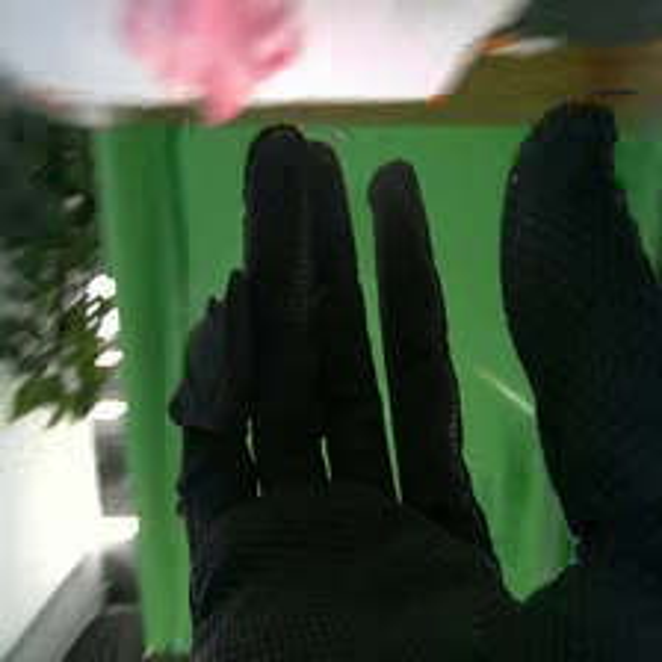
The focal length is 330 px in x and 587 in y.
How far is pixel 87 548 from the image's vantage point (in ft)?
9.02

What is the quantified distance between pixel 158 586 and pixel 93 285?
1.70 metres

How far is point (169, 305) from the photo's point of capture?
1145 mm

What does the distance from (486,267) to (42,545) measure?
10.031 ft

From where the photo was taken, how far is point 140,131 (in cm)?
109.1

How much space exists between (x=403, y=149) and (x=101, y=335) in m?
2.32

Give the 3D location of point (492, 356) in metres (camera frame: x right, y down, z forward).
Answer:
(0.581, 0.057, 1.226)

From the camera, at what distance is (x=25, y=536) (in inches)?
88.88

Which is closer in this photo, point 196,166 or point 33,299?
point 196,166

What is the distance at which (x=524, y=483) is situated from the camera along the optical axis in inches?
52.30

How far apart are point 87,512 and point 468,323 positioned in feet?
10.14

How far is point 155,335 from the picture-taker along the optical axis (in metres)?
1.15

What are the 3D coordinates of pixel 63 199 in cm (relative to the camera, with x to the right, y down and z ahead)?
(-180.5, -48.4, 220.5)

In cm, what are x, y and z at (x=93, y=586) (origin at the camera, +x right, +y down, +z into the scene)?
(-204.2, 123.0, 280.0)

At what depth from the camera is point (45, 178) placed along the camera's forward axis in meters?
2.17

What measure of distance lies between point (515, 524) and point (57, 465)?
9.931 ft

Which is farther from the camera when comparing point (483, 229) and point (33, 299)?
point (33, 299)

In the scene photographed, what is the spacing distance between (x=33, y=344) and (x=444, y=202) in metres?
2.62

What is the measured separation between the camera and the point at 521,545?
1.35 meters

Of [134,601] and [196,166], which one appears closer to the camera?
[196,166]

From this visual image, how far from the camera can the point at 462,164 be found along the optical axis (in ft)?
3.76
